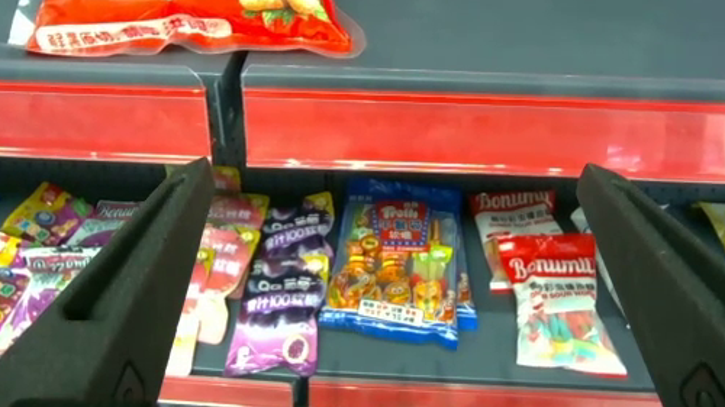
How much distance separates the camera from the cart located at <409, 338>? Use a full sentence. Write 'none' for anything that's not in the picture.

none

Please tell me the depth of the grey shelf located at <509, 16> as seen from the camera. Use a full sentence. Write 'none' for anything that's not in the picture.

The grey shelf located at <509, 16> has a depth from the camera of 28.3 cm.

